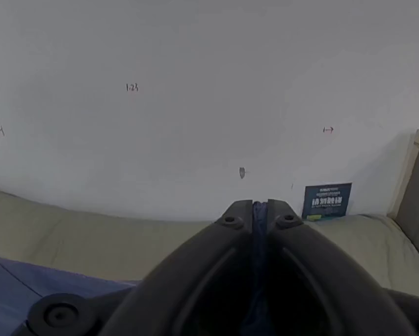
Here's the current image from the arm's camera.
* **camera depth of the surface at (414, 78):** 70.2 centimetres
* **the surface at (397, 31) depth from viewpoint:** 63.0 centimetres
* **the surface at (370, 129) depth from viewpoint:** 81.4 centimetres
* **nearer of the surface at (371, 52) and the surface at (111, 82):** the surface at (371, 52)
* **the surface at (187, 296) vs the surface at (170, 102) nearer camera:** the surface at (187, 296)
